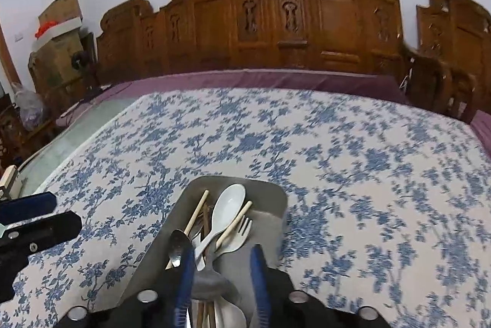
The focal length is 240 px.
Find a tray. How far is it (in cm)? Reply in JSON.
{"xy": [269, 209], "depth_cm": 28.9}
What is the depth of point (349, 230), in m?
0.257
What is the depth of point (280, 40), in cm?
100.6
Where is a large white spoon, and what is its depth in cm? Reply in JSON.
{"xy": [228, 204], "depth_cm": 27.3}
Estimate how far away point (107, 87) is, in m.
1.534
